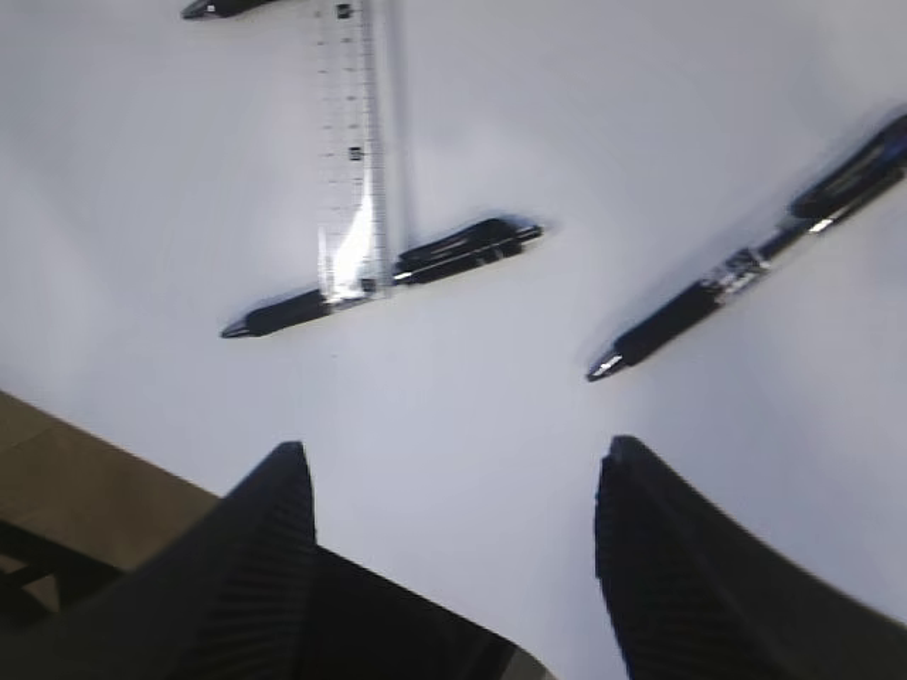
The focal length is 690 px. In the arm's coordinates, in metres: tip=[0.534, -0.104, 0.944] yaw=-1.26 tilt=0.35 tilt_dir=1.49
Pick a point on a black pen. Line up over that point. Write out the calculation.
Black pen: pixel (873, 169)
Where the gripper would land: (570, 268)
Error right in the picture ~ 0.092 m
Error up in the picture ~ 0.039 m
Picture right, in the arm's axes = (cos(yaw), sin(yaw)) = (cos(-1.26), sin(-1.26)) = (0.306, -0.952)
Picture up, in the arm's axes = (-sin(yaw), cos(yaw)) = (0.952, 0.306)
Move = error right * picture right + error up * picture up = 0.092 * (0.306, -0.952) + 0.039 * (0.952, 0.306) = (0.065, -0.076) m
New position = tip + move = (0.534, -0.104) + (0.065, -0.076) = (0.599, -0.180) m
Length of the move = sqrt(0.065**2 + (-0.076)**2) = 0.100 m
Already lined up (within 0.02 m)? 0.100 >= 0.02, so no
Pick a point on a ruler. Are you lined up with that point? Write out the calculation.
Ruler: pixel (355, 262)
Where the gripper would land: (570, 268)
Error right in the picture ~ -0.083 m
Error up in the picture ~ -0.002 m
Picture right, in the arm's axes = (cos(yaw), sin(yaw)) = (cos(-1.26), sin(-1.26)) = (0.306, -0.952)
Picture up, in the arm's axes = (-sin(yaw), cos(yaw)) = (0.952, 0.306)
Move = error right * picture right + error up * picture up = -0.083 * (0.306, -0.952) + (-0.002) * (0.952, 0.306) = (-0.027, 0.078) m
New position = tip + move = (0.534, -0.104) + (-0.027, 0.078) = (0.507, -0.026) m
Length of the move = sqrt((-0.027)**2 + 0.078**2) = 0.083 m
Lined up (within 0.02 m)? 0.083 >= 0.02, so no
